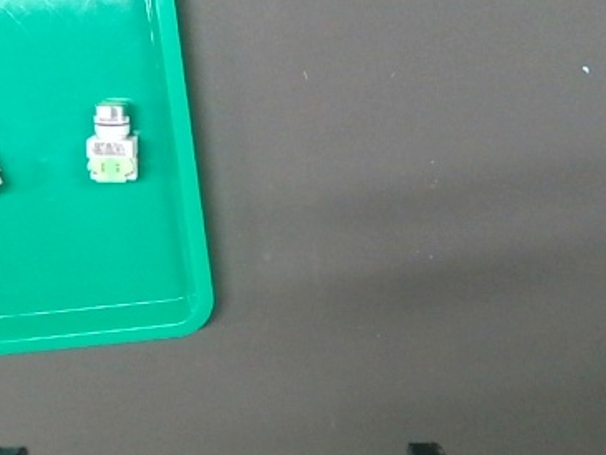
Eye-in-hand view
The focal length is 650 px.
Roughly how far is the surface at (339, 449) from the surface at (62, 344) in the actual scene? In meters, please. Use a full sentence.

Taking depth into account, the surface at (339, 449) and the surface at (62, 344) are 0.290 m apart.

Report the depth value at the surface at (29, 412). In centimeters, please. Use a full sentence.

The depth of the surface at (29, 412) is 60.4 cm.

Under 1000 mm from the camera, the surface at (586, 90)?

Yes.

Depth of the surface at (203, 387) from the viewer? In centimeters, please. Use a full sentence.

The depth of the surface at (203, 387) is 61.1 cm.

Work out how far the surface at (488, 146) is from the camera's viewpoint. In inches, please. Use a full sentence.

The camera is separated from the surface at (488, 146) by 22.3 in.

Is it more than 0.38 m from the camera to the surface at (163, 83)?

Yes.

